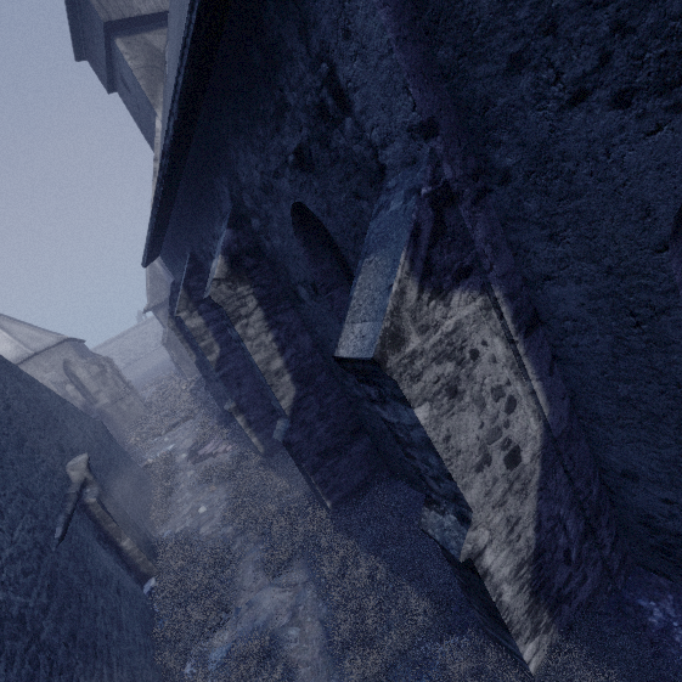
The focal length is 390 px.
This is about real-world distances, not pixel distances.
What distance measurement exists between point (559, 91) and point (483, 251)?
112 cm

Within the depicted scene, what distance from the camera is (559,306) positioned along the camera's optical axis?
328 centimetres

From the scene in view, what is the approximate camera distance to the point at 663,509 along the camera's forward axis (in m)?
3.57

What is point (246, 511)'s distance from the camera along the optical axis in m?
9.20

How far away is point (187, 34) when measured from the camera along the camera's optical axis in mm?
3974

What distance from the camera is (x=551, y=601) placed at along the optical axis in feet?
12.0

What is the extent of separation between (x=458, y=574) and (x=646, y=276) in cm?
310

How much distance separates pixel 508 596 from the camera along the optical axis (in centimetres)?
339

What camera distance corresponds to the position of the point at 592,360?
331cm

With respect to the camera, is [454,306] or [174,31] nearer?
[454,306]

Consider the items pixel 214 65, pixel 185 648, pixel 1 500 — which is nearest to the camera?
pixel 214 65

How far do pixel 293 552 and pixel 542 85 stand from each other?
771 cm

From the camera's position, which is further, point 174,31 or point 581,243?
point 174,31

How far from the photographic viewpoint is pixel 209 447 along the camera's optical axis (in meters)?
15.2

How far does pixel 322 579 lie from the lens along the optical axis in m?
5.93

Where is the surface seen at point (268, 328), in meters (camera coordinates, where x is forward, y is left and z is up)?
(6.84, 1.27, 0.20)

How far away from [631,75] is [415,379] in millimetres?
2191

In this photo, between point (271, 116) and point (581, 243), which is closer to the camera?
point (581, 243)

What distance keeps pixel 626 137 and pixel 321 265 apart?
13.0 feet

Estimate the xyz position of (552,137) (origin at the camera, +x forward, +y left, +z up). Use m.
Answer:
(2.65, -1.43, 1.36)

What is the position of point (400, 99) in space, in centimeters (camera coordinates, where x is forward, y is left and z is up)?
(299, -45, 181)

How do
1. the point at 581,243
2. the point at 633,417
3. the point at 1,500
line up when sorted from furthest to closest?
the point at 1,500 > the point at 633,417 > the point at 581,243

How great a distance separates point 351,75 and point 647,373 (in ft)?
11.0
